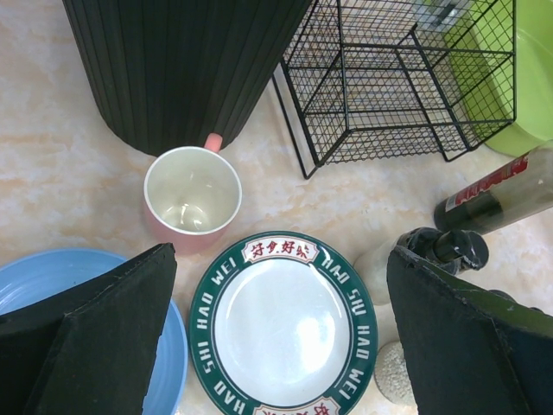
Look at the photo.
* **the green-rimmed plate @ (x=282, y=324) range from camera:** 0.392 m.
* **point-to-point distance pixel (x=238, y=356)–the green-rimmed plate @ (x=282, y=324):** 0.056 m.
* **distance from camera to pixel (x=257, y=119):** 0.489 m.
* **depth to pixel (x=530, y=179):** 0.385 m.
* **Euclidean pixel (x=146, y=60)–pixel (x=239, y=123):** 0.148 m.
